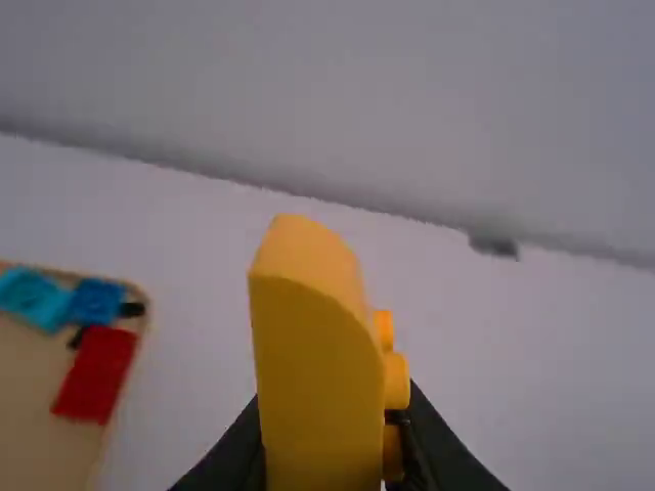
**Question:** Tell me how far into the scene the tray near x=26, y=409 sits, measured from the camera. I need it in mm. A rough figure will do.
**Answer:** 276mm

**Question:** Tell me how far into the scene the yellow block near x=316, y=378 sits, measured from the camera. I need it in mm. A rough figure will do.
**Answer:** 60mm

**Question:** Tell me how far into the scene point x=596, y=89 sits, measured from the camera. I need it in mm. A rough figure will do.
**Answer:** 372mm

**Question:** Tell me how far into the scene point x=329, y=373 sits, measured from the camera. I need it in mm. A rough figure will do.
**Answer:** 60mm

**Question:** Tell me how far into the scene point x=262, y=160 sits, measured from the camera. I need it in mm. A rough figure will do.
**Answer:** 455mm

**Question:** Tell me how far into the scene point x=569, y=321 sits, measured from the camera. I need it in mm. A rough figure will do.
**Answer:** 449mm

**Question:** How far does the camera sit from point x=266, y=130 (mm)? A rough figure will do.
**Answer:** 423mm

